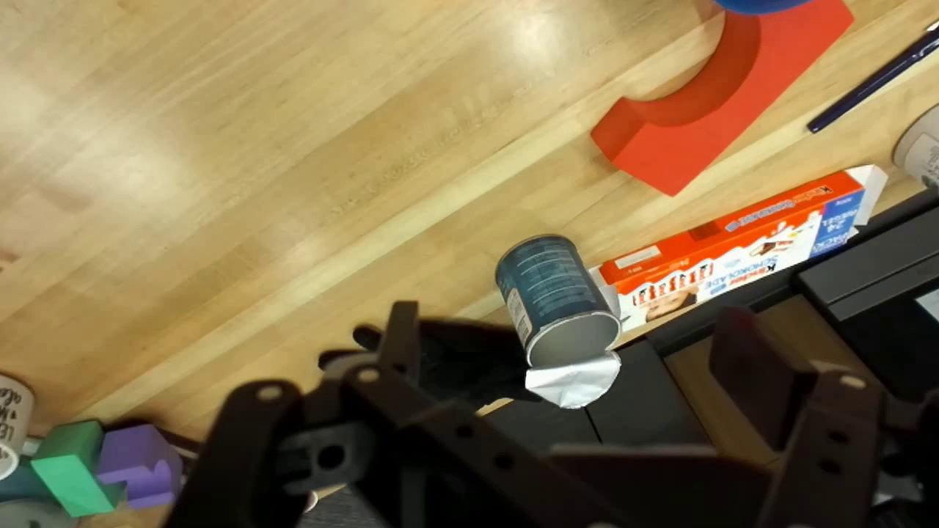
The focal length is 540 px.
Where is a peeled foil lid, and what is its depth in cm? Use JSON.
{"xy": [576, 378], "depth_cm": 42.5}
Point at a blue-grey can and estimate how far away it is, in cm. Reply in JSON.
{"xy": [549, 285], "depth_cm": 40.5}
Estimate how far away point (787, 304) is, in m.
2.54
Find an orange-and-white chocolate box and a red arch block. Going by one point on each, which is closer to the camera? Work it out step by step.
Orange-and-white chocolate box: at (740, 248), depth ≈ 48.3 cm
Red arch block: at (682, 138), depth ≈ 35.4 cm
Depths: 35.4 < 48.3
Closer: red arch block
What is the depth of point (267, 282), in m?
0.41
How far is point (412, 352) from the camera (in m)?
0.13
